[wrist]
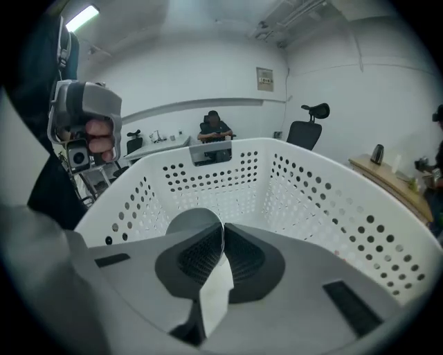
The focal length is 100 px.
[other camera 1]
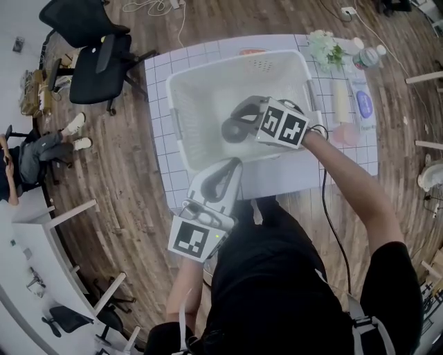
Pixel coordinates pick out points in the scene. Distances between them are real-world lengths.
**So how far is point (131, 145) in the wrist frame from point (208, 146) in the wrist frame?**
Straight line: 2.76 m.

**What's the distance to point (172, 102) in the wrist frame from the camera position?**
1.84 m.

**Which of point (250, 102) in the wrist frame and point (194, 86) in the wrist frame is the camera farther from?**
Point (250, 102) in the wrist frame, it's more distant.

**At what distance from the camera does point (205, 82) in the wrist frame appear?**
Somewhere near 1.77 m.

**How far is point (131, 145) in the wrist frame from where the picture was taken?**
1.92 m or so.

